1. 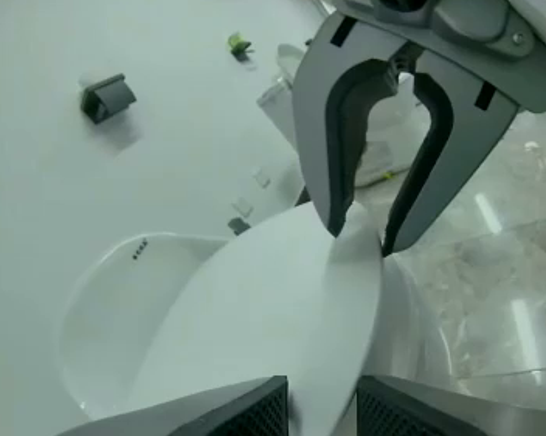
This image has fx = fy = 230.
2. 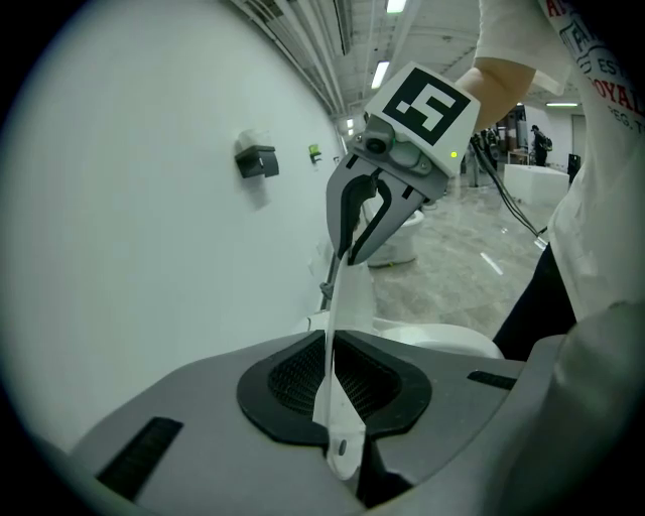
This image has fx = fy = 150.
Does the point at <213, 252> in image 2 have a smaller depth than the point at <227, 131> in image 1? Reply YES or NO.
YES
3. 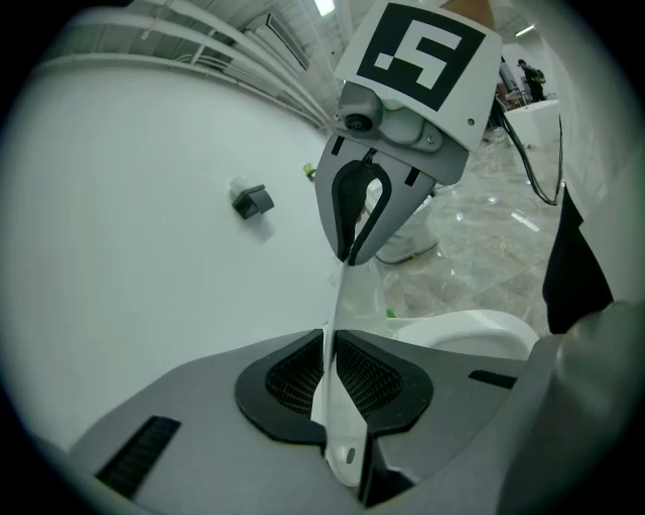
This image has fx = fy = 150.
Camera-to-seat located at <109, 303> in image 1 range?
0.397 m
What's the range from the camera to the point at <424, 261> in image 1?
0.624 m
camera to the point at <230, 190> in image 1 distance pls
1.160 m
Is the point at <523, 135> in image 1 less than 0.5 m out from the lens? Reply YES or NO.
NO
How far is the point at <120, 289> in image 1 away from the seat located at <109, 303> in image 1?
0.034 m
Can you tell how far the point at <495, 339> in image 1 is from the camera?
0.335 m
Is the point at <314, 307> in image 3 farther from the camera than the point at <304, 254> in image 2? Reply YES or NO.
NO
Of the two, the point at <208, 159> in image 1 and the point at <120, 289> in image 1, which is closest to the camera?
The point at <120, 289> in image 1
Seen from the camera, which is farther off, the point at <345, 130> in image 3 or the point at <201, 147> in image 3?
The point at <201, 147> in image 3
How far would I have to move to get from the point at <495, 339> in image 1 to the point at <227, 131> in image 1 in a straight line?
1.411 m
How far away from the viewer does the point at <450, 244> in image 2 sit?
1.345 m
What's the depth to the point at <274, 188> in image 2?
0.760 m
